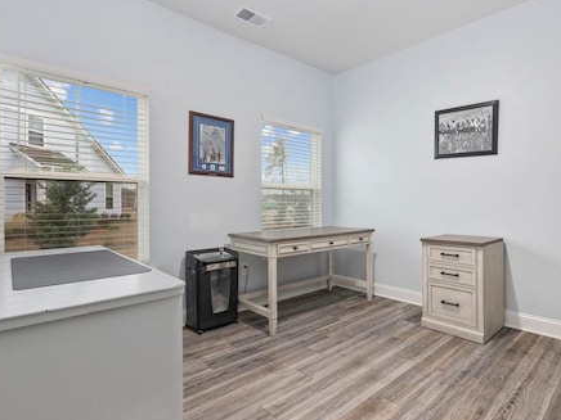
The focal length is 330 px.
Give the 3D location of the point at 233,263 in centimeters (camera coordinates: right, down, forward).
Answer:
(-41, 50, 306)

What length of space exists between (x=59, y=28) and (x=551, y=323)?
4.44 metres

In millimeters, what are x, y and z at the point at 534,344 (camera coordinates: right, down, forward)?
(2003, 1062, 2343)

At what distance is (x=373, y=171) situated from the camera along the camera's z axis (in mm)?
3871

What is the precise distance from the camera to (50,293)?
1.27 meters

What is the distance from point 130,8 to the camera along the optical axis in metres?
2.86

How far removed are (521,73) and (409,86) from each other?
1100 mm

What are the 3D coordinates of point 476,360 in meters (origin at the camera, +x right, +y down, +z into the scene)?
(1.41, 1.08, 2.18)

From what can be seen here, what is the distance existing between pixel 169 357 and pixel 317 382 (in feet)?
3.61

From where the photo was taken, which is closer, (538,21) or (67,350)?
(67,350)

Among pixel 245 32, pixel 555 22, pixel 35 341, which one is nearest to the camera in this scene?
pixel 35 341

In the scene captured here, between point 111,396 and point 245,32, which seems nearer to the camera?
point 111,396

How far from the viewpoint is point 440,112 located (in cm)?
318

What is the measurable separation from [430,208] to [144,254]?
280 cm

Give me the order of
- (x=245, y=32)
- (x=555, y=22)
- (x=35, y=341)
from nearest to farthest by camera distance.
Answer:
(x=35, y=341) < (x=555, y=22) < (x=245, y=32)

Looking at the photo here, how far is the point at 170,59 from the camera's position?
3071mm

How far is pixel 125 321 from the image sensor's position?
1.25 meters

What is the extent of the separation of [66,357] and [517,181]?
128 inches

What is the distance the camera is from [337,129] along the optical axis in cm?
432

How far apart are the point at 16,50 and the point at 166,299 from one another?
2234 millimetres

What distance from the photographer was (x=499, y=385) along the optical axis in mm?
1861

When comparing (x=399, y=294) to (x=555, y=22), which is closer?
(x=555, y=22)

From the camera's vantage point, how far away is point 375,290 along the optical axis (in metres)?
3.84
